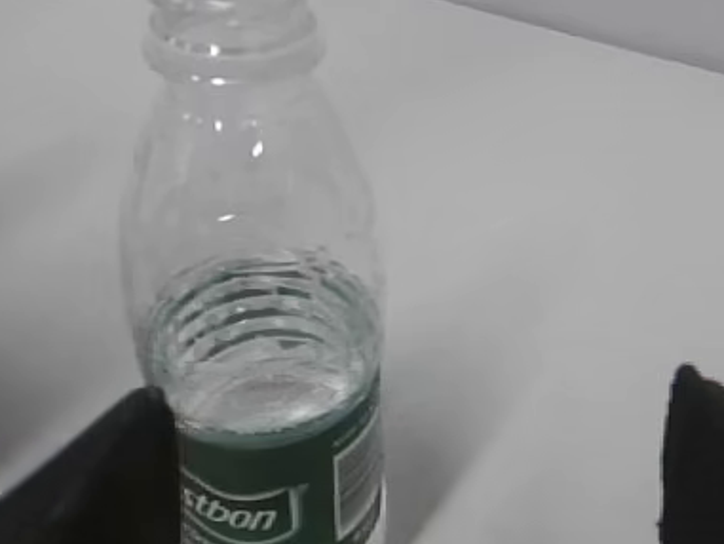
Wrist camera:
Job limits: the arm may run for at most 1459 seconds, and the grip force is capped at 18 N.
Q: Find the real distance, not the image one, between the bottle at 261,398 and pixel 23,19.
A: Approximately 0.460 meters
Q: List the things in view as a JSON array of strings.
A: ["clear plastic bottle", "green label", "pale surface", "dark gripper fingers"]
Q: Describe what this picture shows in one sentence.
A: An open, clear plastic bottle with a green label stands on a pale surface, with dark gripper fingers at the lower left and right edges.
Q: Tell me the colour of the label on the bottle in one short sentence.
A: The label is dark green.
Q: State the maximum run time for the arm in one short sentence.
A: The arm may run for at most 1459 seconds.
